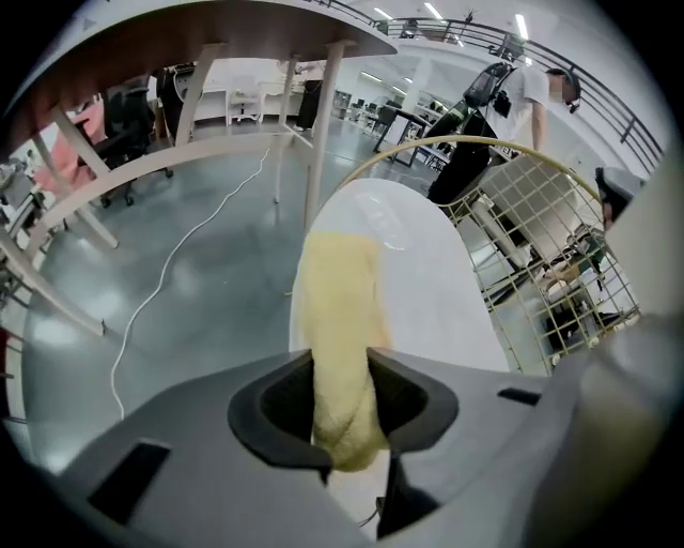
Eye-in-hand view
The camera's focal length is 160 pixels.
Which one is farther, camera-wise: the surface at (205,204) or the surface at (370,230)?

the surface at (205,204)

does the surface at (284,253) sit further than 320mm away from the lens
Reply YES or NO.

YES

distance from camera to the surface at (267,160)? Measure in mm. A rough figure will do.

1177mm

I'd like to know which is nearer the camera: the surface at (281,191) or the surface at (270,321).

the surface at (270,321)

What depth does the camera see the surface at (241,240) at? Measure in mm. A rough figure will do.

660mm

